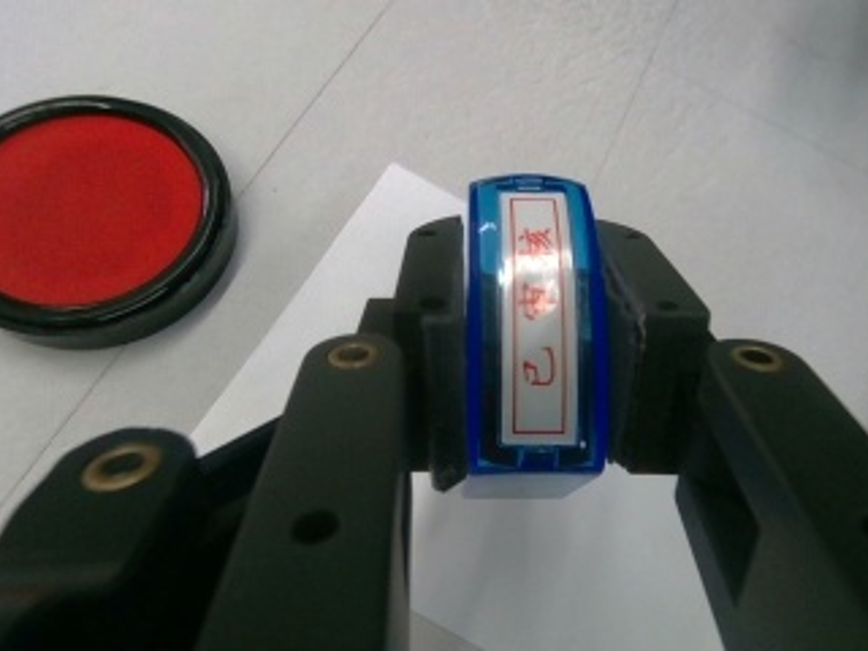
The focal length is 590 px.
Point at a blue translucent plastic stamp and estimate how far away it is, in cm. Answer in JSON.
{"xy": [535, 313], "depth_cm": 8.6}
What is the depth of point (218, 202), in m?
0.153
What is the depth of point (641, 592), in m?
0.148
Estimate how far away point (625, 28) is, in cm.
22.3
